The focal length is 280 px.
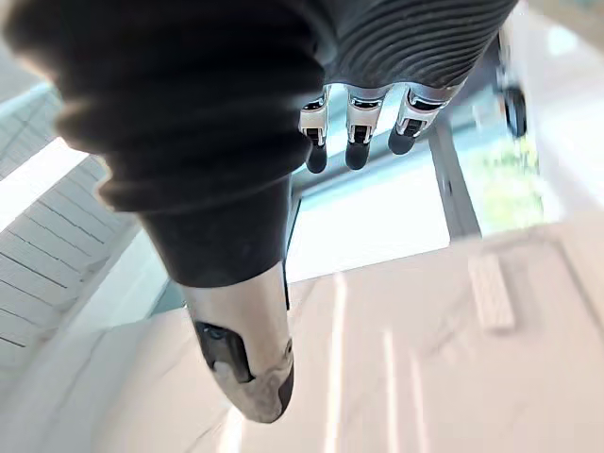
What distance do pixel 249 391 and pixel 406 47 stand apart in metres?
0.101

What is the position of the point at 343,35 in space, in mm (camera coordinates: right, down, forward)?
(12, -48, 67)

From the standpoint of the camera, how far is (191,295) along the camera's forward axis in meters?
0.064

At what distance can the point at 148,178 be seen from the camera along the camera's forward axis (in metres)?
0.051

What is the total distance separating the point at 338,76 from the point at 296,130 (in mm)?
37

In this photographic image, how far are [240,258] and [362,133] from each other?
0.115 m

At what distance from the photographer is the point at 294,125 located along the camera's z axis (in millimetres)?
60

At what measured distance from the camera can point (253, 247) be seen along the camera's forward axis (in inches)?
2.43

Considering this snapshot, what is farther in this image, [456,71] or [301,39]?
[456,71]

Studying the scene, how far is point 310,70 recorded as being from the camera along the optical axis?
5.9 centimetres

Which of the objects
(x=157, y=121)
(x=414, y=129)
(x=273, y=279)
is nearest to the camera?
(x=157, y=121)

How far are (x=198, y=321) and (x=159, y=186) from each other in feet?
0.109

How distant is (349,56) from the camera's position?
0.078m

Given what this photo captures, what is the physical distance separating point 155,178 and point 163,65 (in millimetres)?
18

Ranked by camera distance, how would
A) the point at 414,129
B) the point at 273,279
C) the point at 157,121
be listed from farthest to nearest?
the point at 414,129
the point at 273,279
the point at 157,121

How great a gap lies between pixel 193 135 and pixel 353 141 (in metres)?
0.125

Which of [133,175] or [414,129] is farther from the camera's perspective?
[414,129]

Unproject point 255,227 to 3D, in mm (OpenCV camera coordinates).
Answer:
(-8, -2, 61)

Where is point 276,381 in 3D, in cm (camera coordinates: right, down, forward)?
(-0.5, 4.1, 8.1)

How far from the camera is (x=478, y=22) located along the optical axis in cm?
6.9

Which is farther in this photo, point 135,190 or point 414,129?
point 414,129

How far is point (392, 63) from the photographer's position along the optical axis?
8.2 centimetres

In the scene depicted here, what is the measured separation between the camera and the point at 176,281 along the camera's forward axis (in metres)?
0.064
